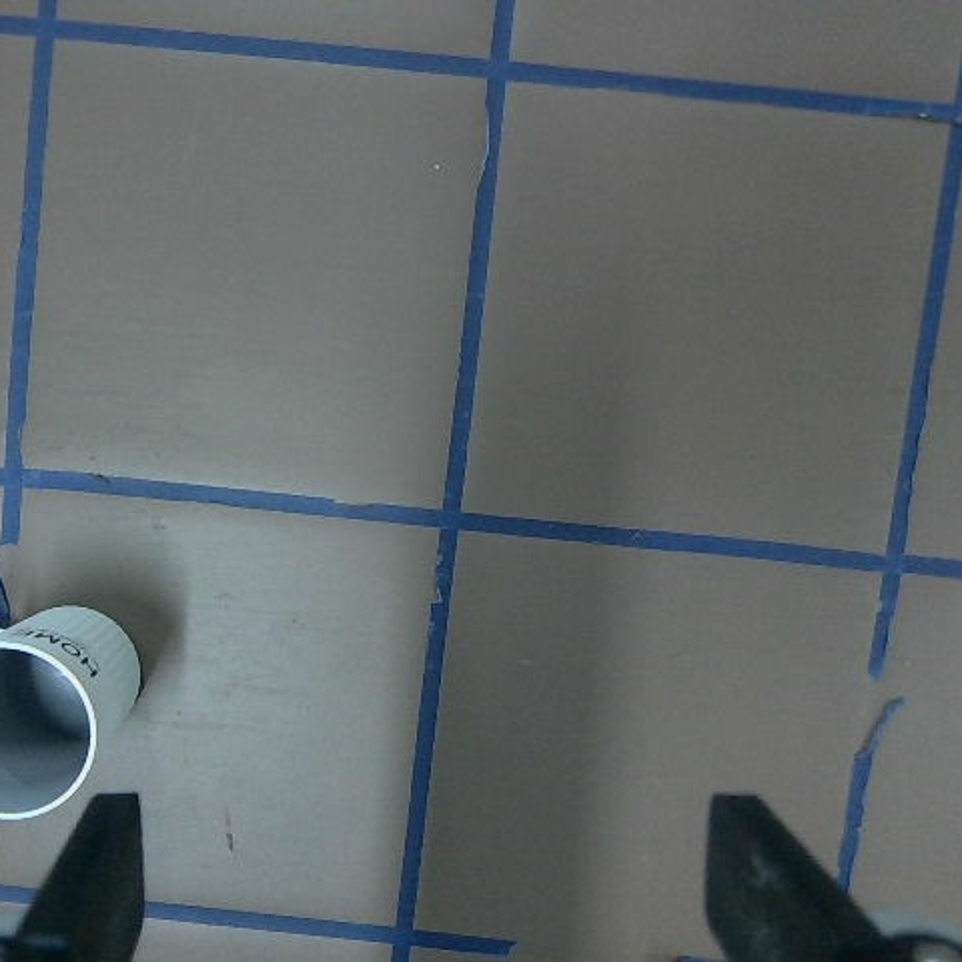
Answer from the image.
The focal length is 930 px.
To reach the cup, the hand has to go left.
